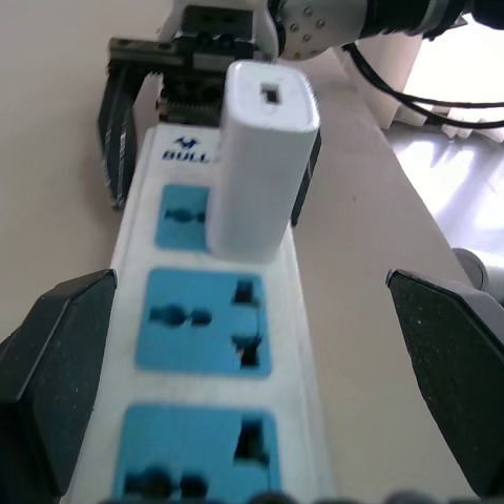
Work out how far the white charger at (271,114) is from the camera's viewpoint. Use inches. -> Maybe 4.0 inches.
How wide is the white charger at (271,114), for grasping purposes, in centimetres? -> roughly 2.3 centimetres
